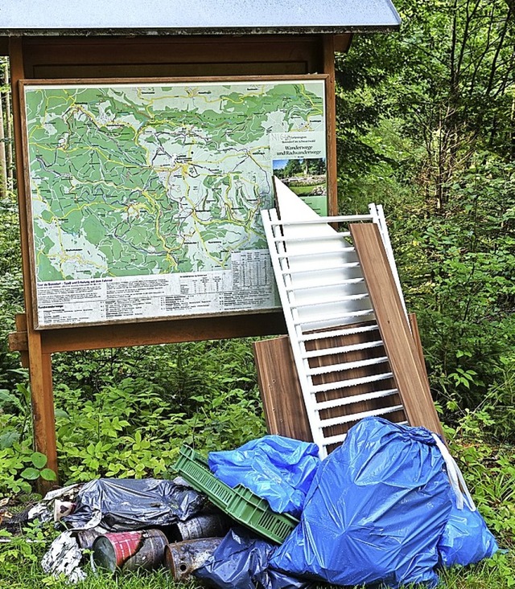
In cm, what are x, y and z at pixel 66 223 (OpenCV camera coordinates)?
(-110, -41, 407)

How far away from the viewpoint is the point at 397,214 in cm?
720

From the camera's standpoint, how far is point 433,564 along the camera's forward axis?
3.15 metres

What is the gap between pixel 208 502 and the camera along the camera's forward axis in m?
3.56

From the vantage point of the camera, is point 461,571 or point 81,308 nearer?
point 461,571

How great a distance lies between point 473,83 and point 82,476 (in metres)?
6.19

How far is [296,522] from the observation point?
3.20 metres

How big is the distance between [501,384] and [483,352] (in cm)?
41

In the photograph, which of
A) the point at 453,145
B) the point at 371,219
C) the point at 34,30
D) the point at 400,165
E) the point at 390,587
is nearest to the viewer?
the point at 390,587

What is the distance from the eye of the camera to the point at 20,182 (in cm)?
404

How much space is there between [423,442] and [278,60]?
8.10 ft

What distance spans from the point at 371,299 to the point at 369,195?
425 cm

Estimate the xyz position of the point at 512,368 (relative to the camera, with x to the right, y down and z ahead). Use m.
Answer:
(1.87, 0.54, 5.19)

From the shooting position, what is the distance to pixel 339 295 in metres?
4.18

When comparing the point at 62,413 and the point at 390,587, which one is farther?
the point at 62,413

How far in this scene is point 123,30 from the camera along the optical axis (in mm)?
3855

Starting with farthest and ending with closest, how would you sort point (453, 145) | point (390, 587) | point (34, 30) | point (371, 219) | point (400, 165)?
1. point (400, 165)
2. point (453, 145)
3. point (371, 219)
4. point (34, 30)
5. point (390, 587)

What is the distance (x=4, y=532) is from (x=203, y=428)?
1.83 meters

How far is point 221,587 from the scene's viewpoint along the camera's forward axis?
3.07 meters

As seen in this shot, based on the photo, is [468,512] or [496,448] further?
[496,448]

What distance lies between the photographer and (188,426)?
191 inches

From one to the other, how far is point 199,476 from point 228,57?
2.48m

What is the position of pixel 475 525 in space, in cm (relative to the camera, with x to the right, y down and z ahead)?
(103, 109, 334)
